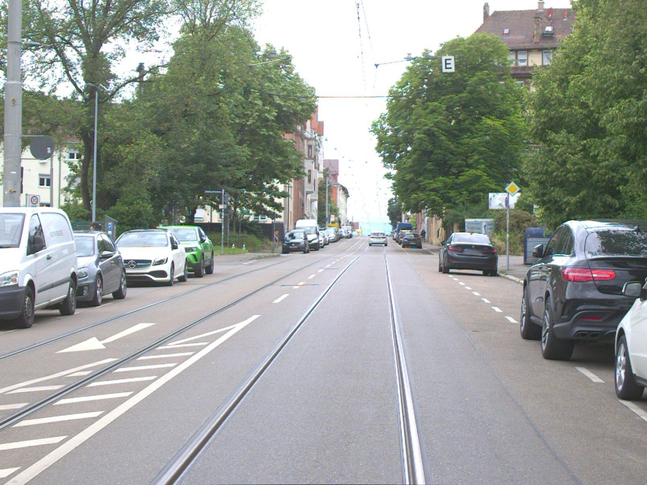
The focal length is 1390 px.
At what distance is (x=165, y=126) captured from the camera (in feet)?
233

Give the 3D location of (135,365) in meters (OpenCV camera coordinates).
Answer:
(-2.03, 1.31, 14.90)

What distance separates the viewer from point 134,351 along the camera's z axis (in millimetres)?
16464

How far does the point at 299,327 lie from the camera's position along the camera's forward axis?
20.0m

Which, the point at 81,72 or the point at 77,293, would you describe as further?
the point at 81,72

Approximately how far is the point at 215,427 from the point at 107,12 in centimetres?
6221

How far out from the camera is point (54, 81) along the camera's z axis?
74.0 m

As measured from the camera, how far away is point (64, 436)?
9989 millimetres

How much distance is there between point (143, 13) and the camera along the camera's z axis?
233 feet

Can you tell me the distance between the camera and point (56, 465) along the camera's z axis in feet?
28.5

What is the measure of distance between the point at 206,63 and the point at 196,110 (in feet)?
8.49

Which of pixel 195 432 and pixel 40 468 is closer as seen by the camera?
pixel 40 468

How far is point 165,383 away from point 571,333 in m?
5.02

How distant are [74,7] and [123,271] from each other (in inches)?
1833

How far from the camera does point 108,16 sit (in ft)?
230

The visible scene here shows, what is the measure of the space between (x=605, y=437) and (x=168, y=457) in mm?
3491

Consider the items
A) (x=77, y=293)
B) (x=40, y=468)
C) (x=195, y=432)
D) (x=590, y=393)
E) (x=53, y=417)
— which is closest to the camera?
(x=40, y=468)

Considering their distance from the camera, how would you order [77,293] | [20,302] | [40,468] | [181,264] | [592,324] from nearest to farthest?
[40,468] < [592,324] < [20,302] < [77,293] < [181,264]

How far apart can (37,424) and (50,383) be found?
2.67m

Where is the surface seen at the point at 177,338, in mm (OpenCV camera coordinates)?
(-1982, 1293, 18841)

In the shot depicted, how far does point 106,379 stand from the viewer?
534 inches

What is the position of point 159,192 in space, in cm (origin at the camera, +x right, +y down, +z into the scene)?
(-819, -248, 6931)

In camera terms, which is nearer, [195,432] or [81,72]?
[195,432]
